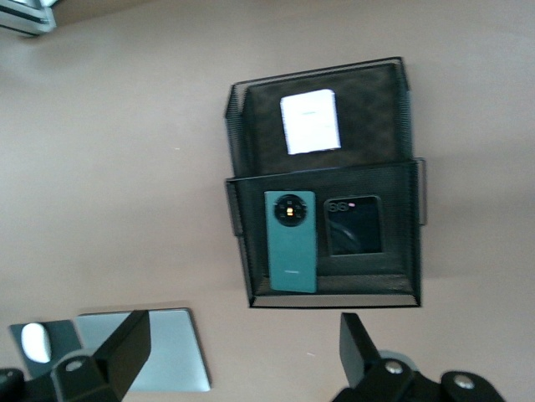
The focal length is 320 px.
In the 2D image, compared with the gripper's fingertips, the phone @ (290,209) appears higher.
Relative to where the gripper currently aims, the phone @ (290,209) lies 1.7 in right and 0.6 in up.
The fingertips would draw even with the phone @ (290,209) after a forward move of 11.6 in.
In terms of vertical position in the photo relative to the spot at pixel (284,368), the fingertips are further up.
